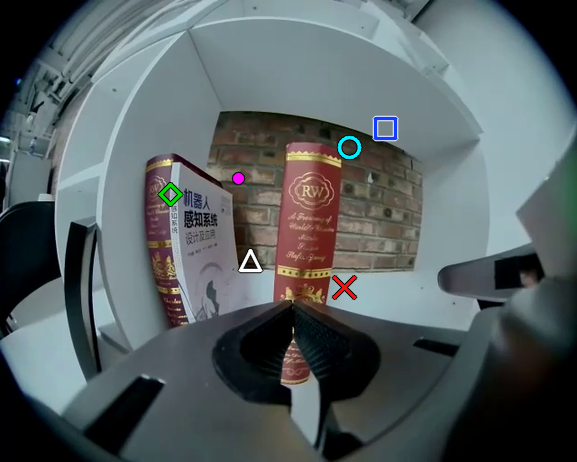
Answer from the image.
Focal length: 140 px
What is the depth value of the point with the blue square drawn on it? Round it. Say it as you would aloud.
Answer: twenty-nine centimetres
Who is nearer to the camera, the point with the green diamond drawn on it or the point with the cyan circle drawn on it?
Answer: the point with the green diamond drawn on it
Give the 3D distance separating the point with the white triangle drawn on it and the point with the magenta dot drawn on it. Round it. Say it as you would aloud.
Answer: twenty-five centimetres
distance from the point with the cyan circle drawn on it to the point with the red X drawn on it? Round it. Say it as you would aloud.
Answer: forty-five centimetres
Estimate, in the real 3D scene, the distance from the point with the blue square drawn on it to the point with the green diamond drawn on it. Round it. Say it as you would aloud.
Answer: fifty-one centimetres
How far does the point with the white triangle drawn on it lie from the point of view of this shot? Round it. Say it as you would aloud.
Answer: forty centimetres
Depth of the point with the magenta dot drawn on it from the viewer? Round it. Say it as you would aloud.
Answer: thirty-eight centimetres
